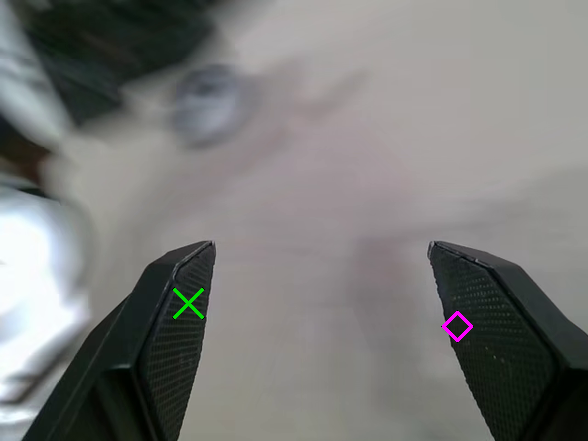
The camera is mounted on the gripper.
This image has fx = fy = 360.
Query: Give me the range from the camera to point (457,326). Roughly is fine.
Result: 9 cm
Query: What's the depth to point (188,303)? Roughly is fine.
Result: 8 cm
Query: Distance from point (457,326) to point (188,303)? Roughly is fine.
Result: 6 cm
